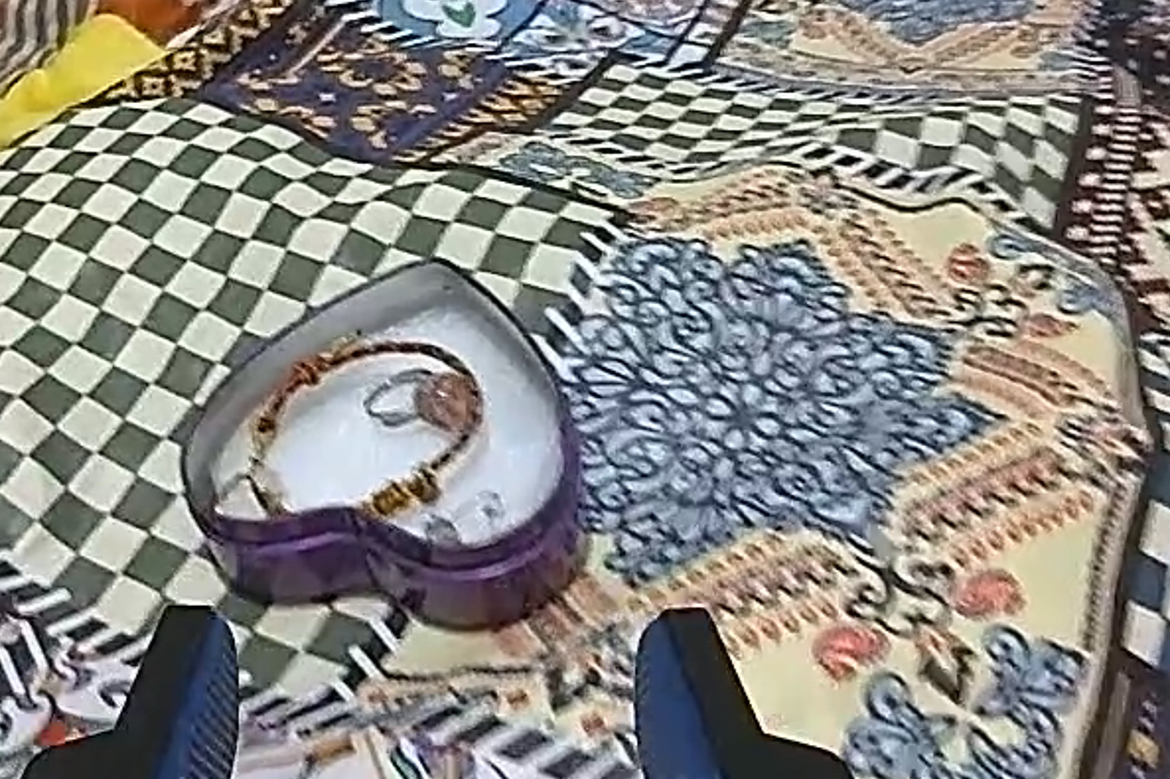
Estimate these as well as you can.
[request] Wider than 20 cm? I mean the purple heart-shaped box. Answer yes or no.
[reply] No.
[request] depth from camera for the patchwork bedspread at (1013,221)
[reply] Its depth is about 37.8 cm.
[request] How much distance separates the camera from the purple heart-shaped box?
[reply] 29.5 cm.
